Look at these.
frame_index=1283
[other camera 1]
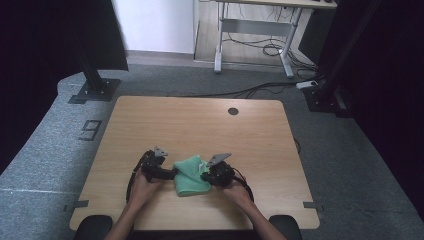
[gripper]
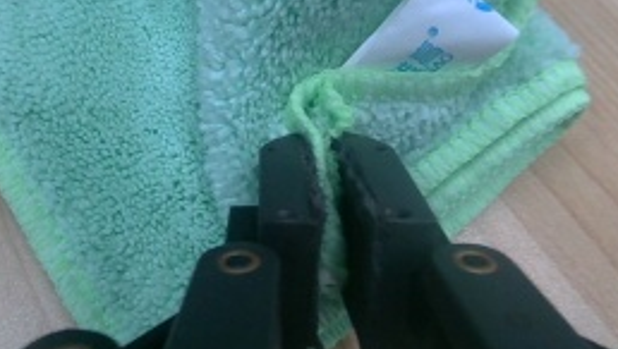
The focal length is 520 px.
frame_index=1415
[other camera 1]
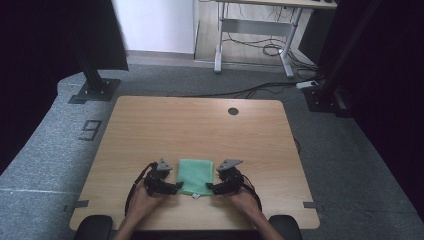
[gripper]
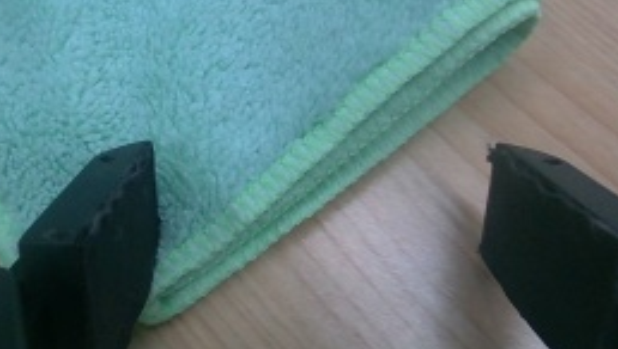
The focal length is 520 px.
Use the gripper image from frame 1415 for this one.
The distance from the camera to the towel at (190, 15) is 9.7 centimeters.
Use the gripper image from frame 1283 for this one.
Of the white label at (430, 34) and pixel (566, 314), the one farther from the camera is pixel (566, 314).
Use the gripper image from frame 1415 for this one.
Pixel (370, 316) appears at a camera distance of 10.6 centimeters.
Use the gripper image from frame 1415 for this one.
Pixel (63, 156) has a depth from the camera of 9.3 centimeters.
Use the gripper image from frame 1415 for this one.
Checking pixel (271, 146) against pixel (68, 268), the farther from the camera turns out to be pixel (271, 146).
